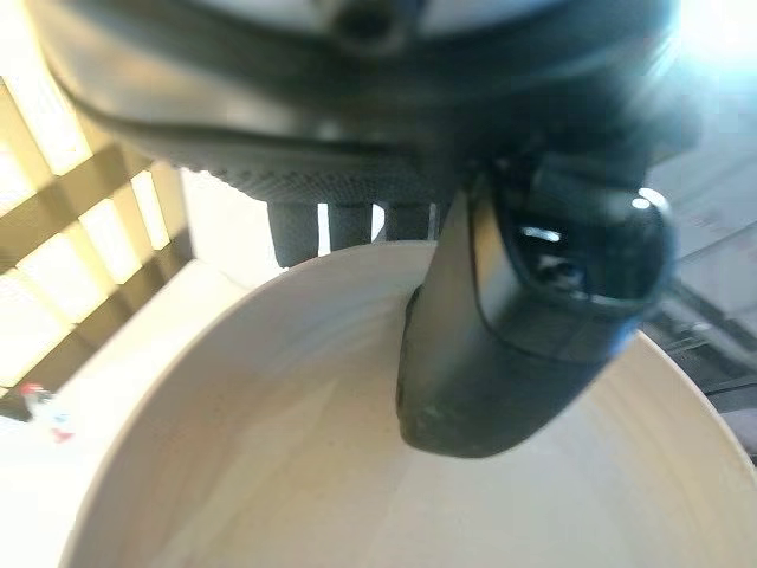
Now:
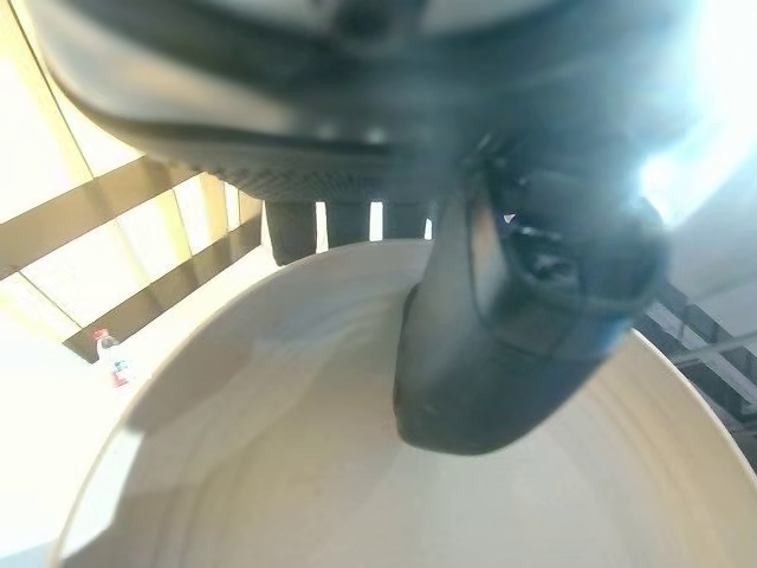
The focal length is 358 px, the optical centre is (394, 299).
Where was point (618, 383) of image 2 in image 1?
[628, 466]
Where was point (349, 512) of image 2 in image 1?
out of view
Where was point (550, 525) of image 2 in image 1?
out of view
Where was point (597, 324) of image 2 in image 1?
on the gripper
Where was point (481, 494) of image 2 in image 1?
out of view
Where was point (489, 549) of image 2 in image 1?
out of view
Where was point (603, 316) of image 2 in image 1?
on the gripper
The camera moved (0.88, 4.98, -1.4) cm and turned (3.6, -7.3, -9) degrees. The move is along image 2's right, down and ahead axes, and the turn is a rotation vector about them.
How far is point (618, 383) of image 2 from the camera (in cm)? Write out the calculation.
Same point in image 1: (628, 466)
Lens distortion: small
Without the rotation = (628, 466) rotated by (-3.6, 7.3, 9) degrees = (674, 556)
Parallax in y = 556 − 383 = 173 px
Pixels from centre = 556 − 299 = 257 px
Depth = (focal length × move down − pixels from centre × move ahead) ÷ parallax = (358 × 4.98 − 257 × (-1.4)) ÷ 173 = (1782.84 − (-359.8)) ÷ 173 = 2142.64 ÷ 173 = 12.4 cm
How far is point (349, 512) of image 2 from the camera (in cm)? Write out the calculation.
Same point in image 1: out of view, so can't triangulate
Depth by eye ≈ 10.0 cm
